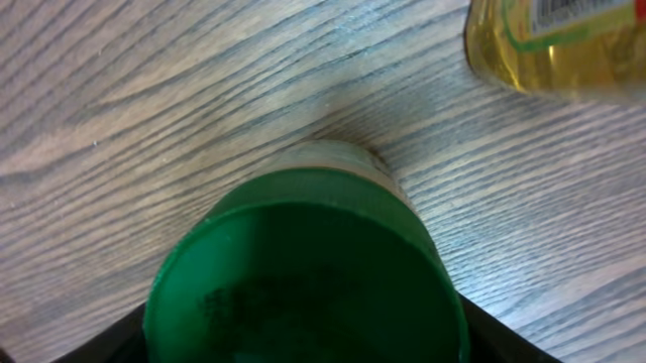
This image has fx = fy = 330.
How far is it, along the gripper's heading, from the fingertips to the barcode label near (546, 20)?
About 1.6 centimetres.

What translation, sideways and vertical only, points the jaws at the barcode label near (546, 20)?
Right: 5.5 centimetres, up: 7.4 centimetres.

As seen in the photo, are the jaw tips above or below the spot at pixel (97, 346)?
Above.

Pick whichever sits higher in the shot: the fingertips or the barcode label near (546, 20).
The barcode label near (546, 20).

